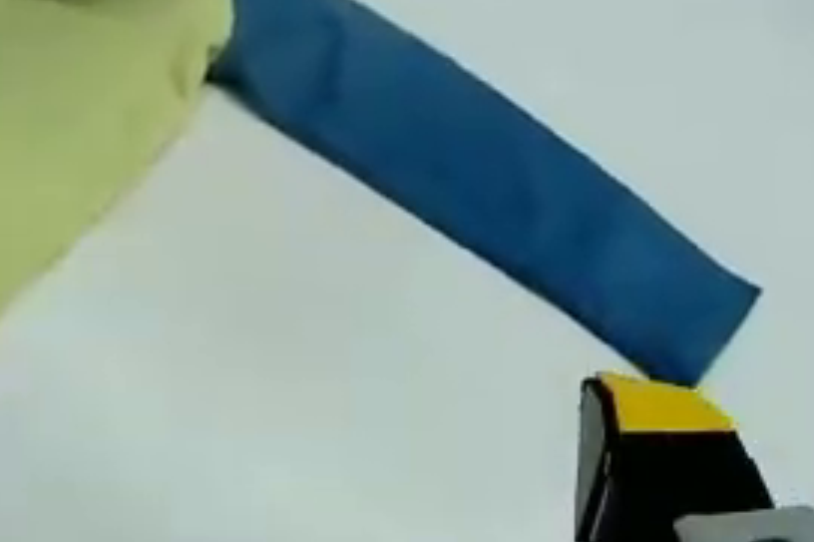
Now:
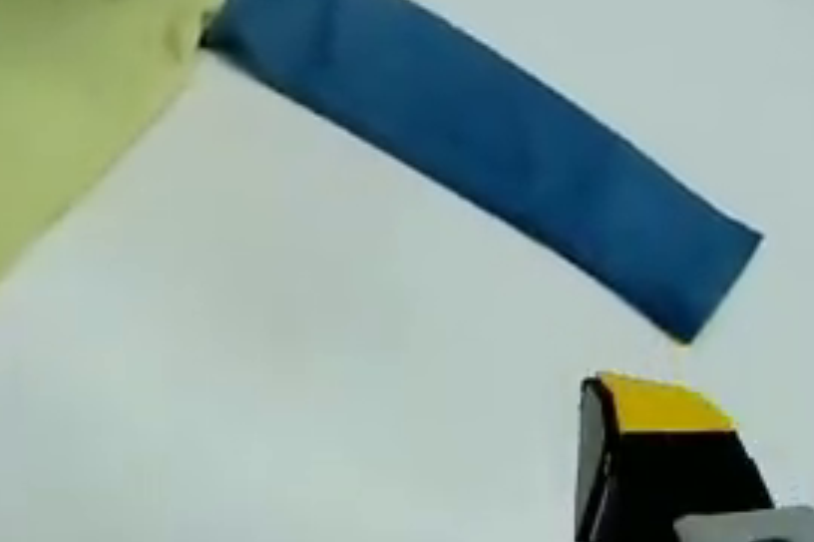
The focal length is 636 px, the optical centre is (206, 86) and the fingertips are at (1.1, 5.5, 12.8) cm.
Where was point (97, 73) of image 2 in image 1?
[98, 105]
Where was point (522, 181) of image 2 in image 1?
[525, 231]
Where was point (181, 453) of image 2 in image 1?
[178, 494]
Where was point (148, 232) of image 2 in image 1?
[148, 274]
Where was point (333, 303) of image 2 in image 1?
[333, 352]
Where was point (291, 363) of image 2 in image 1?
[290, 410]
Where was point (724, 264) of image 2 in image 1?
[722, 319]
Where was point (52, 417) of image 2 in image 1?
[49, 458]
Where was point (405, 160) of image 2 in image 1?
[410, 208]
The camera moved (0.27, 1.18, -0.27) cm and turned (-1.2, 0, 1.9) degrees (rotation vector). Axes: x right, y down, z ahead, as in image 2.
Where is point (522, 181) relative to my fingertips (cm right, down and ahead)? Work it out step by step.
Same point in image 1: (525, 231)
Lens distortion: too large to triangulate
Depth ≈ 25.3 cm
Right of the camera ≈ 13.9 cm
Down from the camera ≈ 4.1 cm
From the fingertips = (right, down, depth) - fingertips = (13.9, 4.1, 25.3) - (1.1, 5.5, 12.8) = (12.8, -1.4, 12.5) cm
Between the fingers? no
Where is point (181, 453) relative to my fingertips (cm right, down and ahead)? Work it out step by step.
Same point in image 1: (178, 494)
Lens distortion: too large to triangulate
Depth ≈ 16.4 cm
Right of the camera ≈ -0.7 cm
Down from the camera ≈ 10.8 cm
From the fingertips = (right, down, depth) - fingertips = (-0.7, 10.8, 16.4) - (1.1, 5.5, 12.8) = (-1.8, 5.3, 3.6) cm
Between the fingers? no
